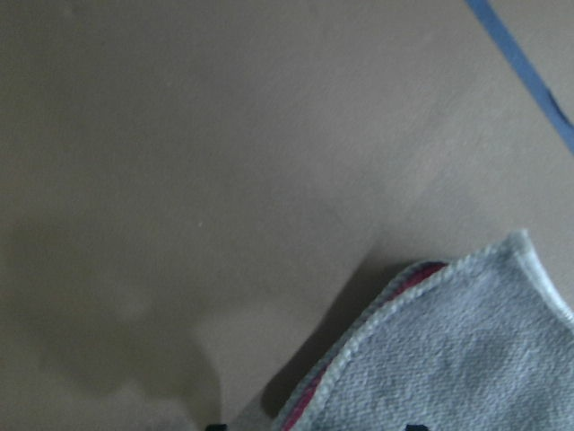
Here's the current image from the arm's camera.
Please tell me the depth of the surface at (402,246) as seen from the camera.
about 18.1 cm
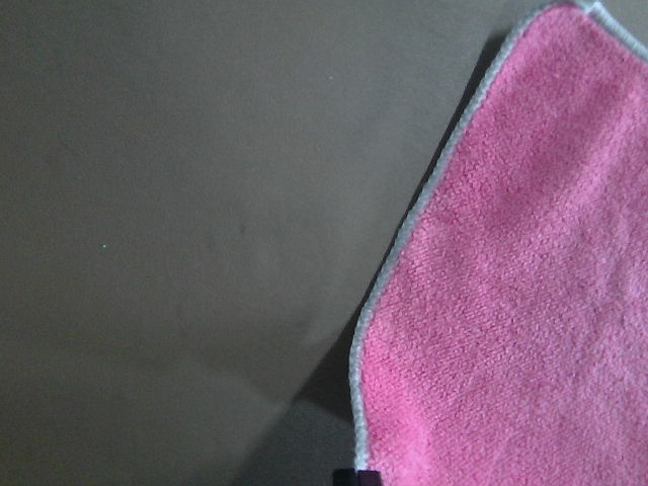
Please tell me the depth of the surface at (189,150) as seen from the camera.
about 18.0 cm
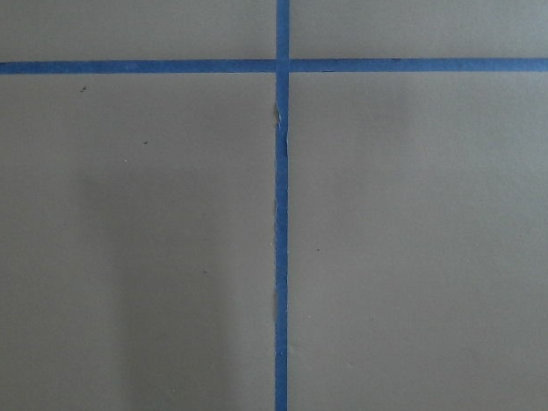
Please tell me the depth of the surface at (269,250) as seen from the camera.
about 33.9 cm
